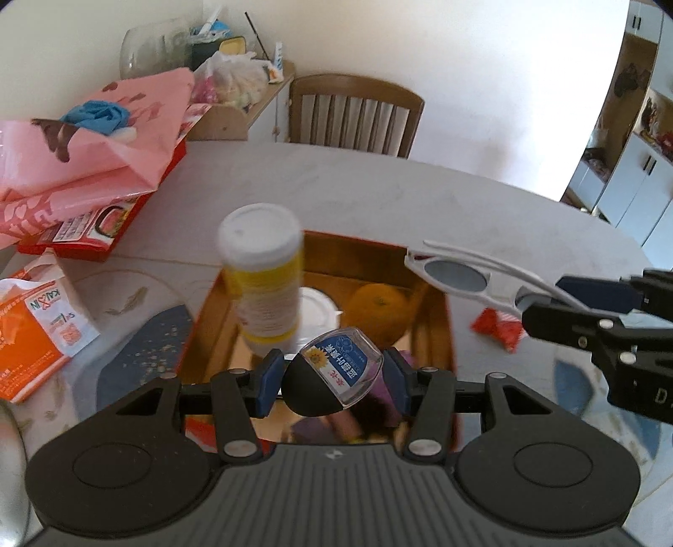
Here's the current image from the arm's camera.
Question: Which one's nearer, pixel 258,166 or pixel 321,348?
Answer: pixel 321,348

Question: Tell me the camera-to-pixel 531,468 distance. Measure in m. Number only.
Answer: 0.044

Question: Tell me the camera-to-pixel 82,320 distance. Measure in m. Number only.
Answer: 0.212

